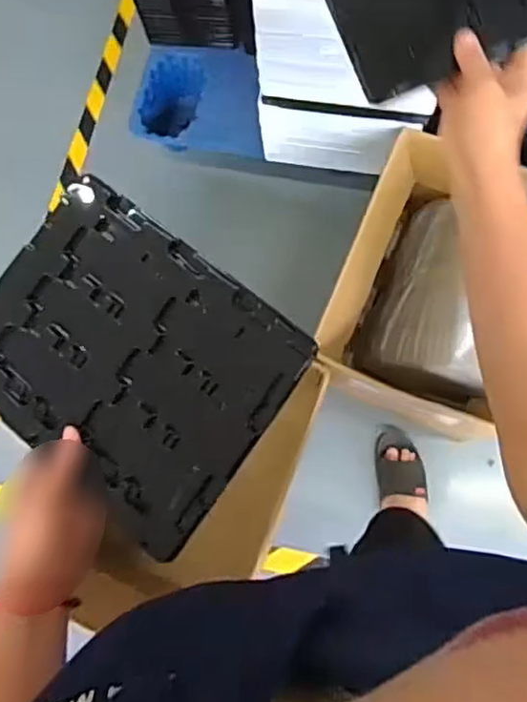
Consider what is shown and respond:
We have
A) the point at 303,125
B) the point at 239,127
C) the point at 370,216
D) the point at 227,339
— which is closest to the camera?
the point at 227,339

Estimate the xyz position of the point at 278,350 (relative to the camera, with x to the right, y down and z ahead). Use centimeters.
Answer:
(1.3, -0.4, 55.4)

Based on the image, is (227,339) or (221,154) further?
(221,154)

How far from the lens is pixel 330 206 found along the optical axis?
162.3 cm

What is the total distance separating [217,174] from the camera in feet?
5.323

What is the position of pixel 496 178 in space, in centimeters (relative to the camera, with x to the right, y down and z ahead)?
(17.5, -12.9, 45.8)

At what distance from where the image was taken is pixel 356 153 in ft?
4.558

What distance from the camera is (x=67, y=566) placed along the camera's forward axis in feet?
1.948

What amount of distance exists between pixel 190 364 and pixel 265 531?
563 millimetres

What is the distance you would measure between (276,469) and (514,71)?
29.45 inches

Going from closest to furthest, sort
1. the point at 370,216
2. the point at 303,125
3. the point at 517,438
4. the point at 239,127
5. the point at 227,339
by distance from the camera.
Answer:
the point at 517,438 → the point at 227,339 → the point at 370,216 → the point at 303,125 → the point at 239,127

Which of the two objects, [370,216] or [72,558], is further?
[370,216]

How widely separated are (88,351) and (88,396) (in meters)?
0.039

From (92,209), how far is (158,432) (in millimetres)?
209

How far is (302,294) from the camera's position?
67.23 inches

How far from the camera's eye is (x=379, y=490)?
1408 mm

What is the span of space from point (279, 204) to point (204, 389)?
1.149 meters

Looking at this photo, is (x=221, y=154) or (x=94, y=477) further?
(x=221, y=154)

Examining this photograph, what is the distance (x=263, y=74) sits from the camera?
41.00 inches

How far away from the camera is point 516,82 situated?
45.6 cm

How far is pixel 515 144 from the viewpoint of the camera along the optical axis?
1.488 feet

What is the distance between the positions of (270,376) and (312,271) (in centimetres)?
115.6

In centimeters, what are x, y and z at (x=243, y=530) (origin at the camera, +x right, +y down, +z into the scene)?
(-2.7, 25.9, 106.1)
